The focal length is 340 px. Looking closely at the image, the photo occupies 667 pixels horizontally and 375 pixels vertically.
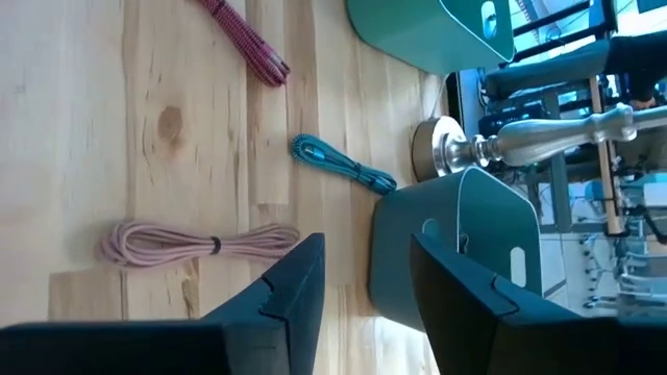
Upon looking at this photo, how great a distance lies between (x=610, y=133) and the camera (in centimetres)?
38.0

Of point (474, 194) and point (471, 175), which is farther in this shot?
point (474, 194)

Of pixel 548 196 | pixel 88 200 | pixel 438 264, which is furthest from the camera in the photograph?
pixel 548 196

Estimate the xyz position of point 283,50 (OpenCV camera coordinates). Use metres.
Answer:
(-0.058, -0.140, 0.343)

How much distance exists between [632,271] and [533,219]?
17.572 ft

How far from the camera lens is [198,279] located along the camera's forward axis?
25.8 cm

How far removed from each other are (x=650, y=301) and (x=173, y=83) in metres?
5.80

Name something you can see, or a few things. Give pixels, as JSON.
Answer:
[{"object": "pink coiled cable", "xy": [199, 245]}]

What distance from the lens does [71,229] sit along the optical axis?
0.672 feet

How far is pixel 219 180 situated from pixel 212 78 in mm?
87

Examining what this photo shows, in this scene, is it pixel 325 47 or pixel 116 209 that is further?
pixel 325 47

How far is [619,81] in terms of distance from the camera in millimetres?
2460

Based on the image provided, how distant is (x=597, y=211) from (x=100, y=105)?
3344 millimetres

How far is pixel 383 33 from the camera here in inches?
16.43

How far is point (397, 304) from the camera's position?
1.191 feet

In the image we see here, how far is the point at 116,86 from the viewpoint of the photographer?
0.754ft

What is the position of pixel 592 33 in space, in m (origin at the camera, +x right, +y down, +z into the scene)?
(2.007, -1.225, 2.655)

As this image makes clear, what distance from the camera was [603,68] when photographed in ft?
7.80
